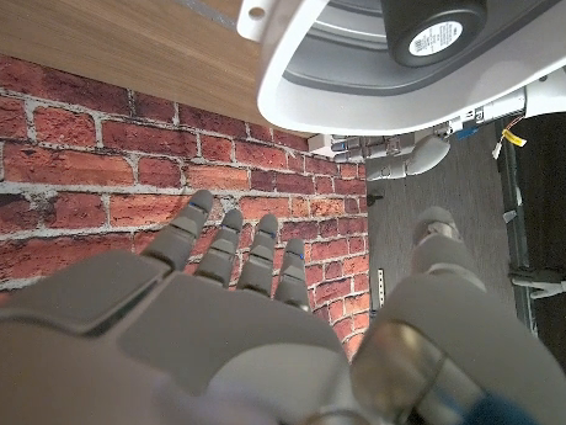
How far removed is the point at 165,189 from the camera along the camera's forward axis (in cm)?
60.3

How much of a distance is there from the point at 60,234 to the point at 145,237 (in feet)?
0.435

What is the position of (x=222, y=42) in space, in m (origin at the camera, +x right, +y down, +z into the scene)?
(-0.100, -0.259, 0.468)

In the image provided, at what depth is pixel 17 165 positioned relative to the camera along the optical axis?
0.461 meters

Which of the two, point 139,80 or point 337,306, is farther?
point 337,306

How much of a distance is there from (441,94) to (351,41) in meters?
0.113

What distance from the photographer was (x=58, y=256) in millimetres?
474

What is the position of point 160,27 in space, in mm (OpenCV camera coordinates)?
(-183, -256, 430)

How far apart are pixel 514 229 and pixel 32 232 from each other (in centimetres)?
207.1

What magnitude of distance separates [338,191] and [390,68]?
72.6 centimetres

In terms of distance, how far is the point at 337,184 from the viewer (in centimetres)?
103.9

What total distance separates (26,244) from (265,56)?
1.634 feet

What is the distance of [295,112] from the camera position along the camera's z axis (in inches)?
11.38

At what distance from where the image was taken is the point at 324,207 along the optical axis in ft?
3.205

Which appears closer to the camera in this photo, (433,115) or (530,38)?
(530,38)

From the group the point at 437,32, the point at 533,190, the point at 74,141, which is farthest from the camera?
the point at 533,190

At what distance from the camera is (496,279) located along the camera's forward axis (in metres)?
1.607

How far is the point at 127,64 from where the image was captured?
1.653 ft

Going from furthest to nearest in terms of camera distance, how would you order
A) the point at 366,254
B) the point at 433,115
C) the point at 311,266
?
the point at 366,254, the point at 311,266, the point at 433,115

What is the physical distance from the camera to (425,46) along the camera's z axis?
22.6cm

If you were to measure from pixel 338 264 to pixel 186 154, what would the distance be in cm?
62.7

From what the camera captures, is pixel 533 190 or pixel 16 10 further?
pixel 533 190

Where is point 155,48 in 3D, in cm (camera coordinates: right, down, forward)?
(-20.9, -24.9, 47.0)
